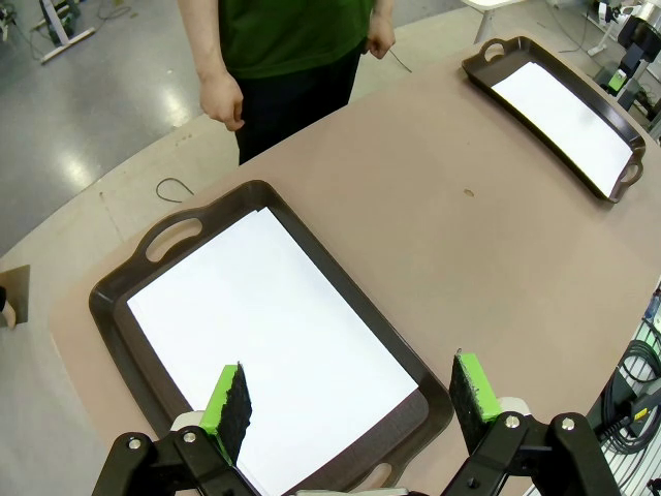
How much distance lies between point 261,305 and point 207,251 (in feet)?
0.337

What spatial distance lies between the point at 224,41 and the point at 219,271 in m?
0.403

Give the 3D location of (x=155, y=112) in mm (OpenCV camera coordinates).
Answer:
(-882, -713, 1661)

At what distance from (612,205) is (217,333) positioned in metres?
0.681

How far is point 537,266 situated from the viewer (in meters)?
0.481

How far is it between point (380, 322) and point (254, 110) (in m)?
0.506

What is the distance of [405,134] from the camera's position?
22.10 inches

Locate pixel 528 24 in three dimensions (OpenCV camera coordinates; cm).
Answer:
(149.7, -172.1, 215.5)

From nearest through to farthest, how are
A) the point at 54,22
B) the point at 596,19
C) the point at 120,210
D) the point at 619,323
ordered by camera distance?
the point at 619,323 → the point at 120,210 → the point at 54,22 → the point at 596,19

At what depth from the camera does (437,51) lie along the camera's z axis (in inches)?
77.04

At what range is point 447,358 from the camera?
42.7cm

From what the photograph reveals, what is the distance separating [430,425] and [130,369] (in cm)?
35.7

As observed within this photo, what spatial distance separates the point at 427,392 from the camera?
40.0 centimetres

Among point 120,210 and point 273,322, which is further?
point 120,210

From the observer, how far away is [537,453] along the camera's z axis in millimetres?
92

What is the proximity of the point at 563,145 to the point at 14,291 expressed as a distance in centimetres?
203.2

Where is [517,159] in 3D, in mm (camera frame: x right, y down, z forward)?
(315, -156, 557)

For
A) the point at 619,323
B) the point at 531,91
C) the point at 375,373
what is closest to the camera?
the point at 375,373

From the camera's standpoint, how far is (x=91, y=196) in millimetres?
1468

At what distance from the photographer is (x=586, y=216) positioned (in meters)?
0.521

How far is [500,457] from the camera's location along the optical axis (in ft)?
0.283

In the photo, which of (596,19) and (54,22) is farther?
(596,19)

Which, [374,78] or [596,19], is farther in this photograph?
[596,19]
